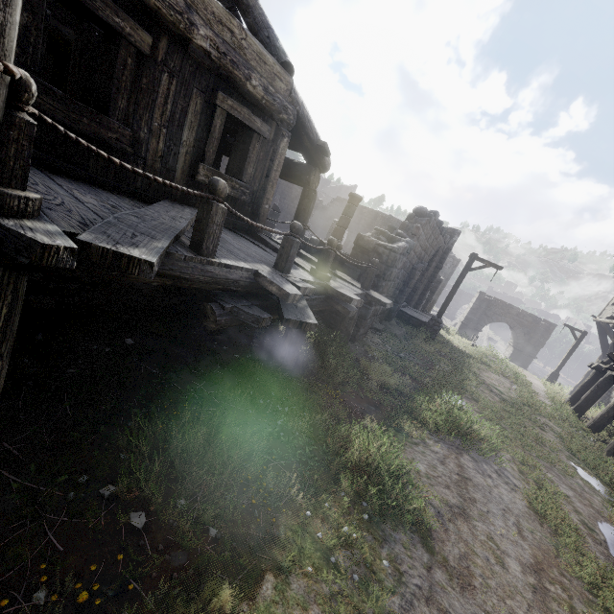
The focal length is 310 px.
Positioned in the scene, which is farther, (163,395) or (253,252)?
(253,252)

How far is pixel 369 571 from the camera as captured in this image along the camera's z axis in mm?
2895

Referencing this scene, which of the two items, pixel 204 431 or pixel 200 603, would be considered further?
pixel 204 431

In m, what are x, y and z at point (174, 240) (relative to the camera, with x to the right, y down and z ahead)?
(-1.33, -0.67, 3.06)

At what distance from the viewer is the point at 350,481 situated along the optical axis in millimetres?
3984

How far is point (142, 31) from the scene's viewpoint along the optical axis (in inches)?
148

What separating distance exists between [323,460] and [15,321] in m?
3.69

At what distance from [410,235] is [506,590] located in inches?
399

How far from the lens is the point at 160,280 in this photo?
2.80 metres

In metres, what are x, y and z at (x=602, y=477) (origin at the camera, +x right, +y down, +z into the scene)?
(7.39, 4.25, 7.66)

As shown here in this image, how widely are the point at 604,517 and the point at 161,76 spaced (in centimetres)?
1046

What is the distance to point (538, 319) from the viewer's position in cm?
3109

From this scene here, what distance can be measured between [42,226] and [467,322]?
37.1m

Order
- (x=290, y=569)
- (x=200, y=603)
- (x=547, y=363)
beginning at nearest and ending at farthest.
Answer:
(x=200, y=603), (x=290, y=569), (x=547, y=363)

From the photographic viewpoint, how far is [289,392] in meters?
5.14

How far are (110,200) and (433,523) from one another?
551cm

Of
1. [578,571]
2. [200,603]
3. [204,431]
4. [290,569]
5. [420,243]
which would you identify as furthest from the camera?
[420,243]

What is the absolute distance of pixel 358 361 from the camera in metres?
8.38

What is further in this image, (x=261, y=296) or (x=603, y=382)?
(x=603, y=382)

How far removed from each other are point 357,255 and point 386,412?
498 centimetres

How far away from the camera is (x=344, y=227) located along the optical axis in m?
13.1

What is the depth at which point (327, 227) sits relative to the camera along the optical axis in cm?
4181

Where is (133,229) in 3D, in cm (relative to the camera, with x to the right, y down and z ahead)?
(-147, -65, 260)
